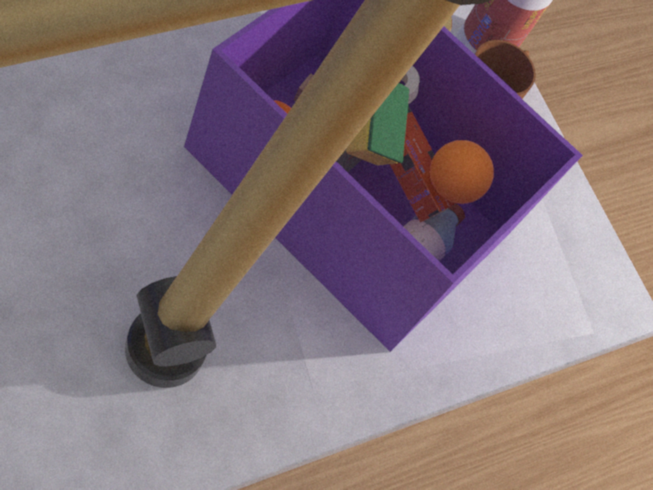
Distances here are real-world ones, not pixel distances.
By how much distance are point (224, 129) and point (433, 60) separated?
0.929 ft

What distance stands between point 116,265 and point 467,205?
0.490 metres

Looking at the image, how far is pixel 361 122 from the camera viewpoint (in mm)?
839

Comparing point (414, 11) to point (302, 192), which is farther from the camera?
point (302, 192)

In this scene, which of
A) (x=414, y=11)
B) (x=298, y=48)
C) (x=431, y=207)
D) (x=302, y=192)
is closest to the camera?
(x=414, y=11)

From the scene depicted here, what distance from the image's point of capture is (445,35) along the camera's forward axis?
4.374 feet

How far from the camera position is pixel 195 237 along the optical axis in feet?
4.485

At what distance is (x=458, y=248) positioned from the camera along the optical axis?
1.460 m

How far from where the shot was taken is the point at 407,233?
1191mm

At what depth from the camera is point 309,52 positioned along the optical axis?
4.947 ft

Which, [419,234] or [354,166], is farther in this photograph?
[354,166]

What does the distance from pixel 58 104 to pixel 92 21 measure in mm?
782

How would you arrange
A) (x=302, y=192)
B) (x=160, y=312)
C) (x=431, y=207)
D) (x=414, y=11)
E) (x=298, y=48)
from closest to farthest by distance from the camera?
(x=414, y=11)
(x=302, y=192)
(x=160, y=312)
(x=431, y=207)
(x=298, y=48)

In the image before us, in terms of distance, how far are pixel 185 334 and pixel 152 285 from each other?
6.9 centimetres

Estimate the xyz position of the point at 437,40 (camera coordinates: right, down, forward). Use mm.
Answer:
(139, -255, 1347)

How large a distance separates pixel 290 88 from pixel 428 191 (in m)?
0.275

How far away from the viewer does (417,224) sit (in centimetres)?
139.0

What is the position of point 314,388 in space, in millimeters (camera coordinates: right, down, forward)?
(-14, 175, 1321)

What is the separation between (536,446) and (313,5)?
1311 mm

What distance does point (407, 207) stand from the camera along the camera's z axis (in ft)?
4.815

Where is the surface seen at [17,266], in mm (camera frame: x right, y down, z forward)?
(-368, 26, 1288)

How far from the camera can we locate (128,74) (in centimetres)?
144.5

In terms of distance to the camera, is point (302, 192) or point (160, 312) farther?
point (160, 312)
